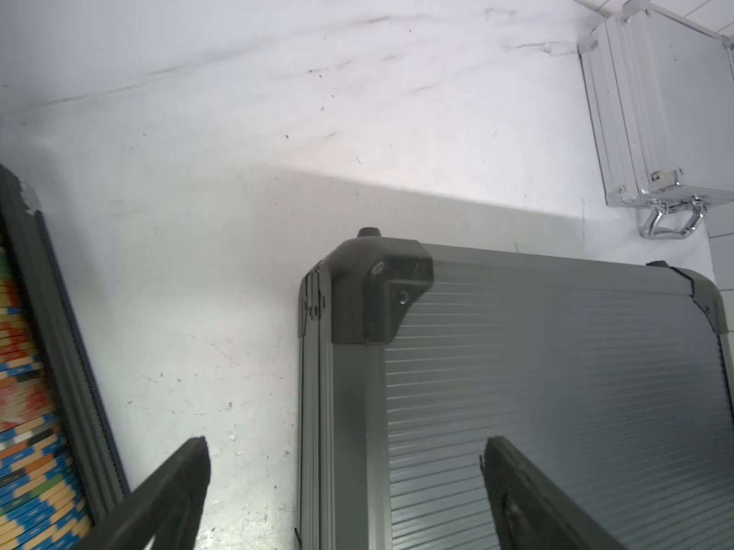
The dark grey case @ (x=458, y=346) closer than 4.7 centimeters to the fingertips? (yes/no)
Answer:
no
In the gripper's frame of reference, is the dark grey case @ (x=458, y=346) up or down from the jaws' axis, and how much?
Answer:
down: 2.1 centimeters
